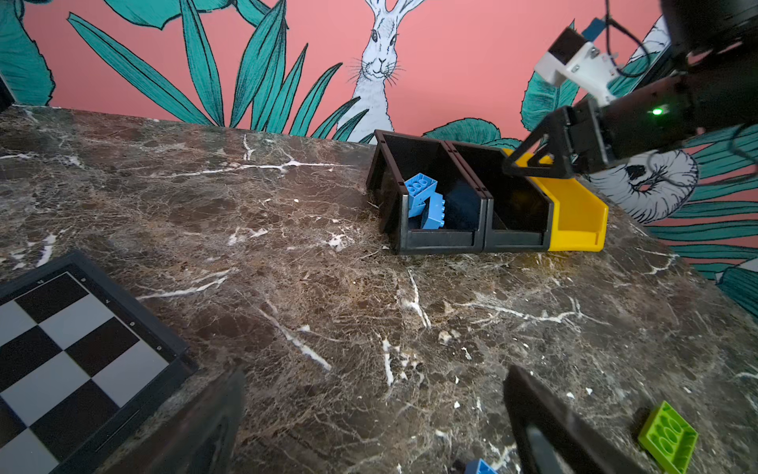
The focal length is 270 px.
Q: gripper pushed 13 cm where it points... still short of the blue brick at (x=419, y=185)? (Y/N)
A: Y
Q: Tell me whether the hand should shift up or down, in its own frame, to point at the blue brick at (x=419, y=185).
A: down
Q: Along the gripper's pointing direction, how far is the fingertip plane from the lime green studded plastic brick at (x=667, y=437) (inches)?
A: 3.2 in
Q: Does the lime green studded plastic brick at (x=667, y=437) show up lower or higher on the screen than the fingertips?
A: lower
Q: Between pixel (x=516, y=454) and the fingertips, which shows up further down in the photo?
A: pixel (x=516, y=454)
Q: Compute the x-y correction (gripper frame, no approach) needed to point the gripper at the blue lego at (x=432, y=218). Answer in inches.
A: right: 3.4 in and down: 2.4 in
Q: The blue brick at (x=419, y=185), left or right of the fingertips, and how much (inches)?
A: right: 2.9 in
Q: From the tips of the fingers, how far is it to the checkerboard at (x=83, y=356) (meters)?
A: 0.194 m
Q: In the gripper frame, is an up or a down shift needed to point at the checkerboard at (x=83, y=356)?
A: down
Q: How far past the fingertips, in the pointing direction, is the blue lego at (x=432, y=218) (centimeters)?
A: 26.6 cm
